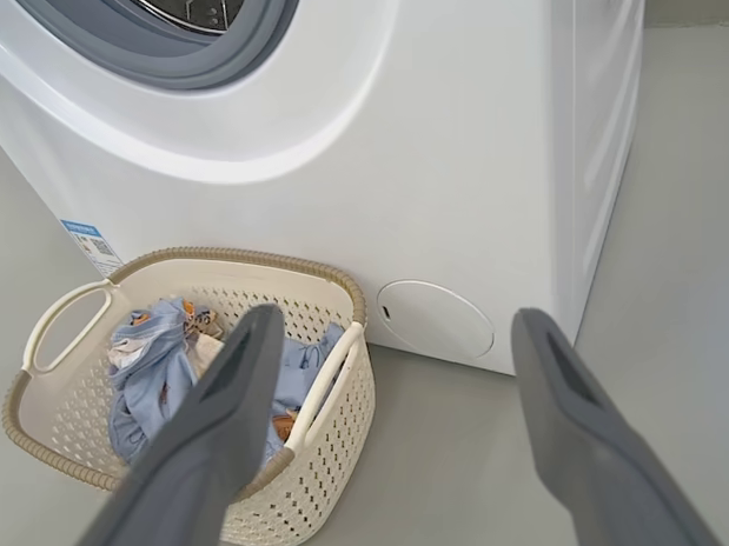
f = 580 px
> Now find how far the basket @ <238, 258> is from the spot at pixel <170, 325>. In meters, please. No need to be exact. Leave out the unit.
0.09
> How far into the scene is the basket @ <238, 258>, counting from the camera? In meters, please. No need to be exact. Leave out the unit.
0.53
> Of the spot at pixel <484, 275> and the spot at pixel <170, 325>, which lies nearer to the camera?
spot at pixel <484, 275>
